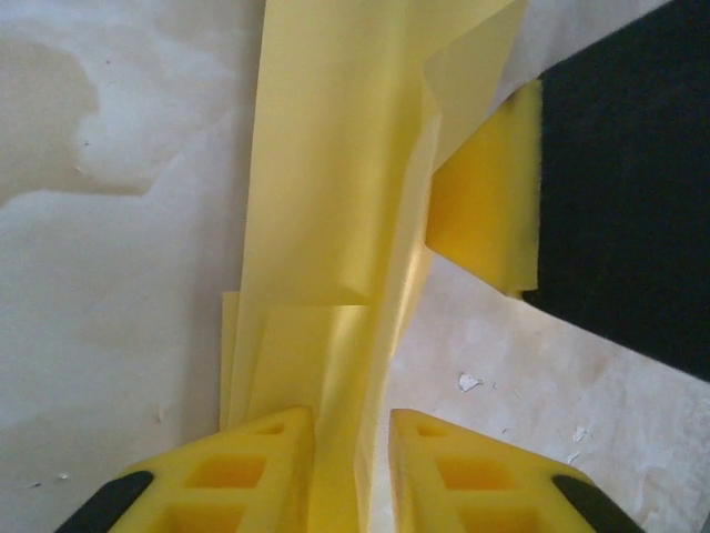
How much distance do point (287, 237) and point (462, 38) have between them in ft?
0.278

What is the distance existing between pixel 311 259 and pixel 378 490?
0.206ft

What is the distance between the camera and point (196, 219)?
8.3 centimetres

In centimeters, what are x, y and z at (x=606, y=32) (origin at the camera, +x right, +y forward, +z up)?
(11.9, 19.9, 11.0)

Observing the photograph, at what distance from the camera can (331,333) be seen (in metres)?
0.098

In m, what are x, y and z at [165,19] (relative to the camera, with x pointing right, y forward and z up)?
(-0.034, 0.080, 0.046)

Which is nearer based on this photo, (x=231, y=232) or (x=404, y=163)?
(x=231, y=232)

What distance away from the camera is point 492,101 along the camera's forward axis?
5.40 inches

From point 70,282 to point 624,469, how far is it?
246 millimetres

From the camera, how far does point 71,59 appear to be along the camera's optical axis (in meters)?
0.070

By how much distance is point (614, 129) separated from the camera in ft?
0.201

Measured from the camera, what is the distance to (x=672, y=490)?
0.255 m

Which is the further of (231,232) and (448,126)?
(448,126)

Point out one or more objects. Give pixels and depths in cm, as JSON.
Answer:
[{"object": "paper", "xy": [322, 167], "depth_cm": 9.9}]

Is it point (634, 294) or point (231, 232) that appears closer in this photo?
point (634, 294)

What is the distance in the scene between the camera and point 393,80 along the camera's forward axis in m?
0.110

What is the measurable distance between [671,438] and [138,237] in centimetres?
30.6

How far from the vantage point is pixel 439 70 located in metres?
0.121
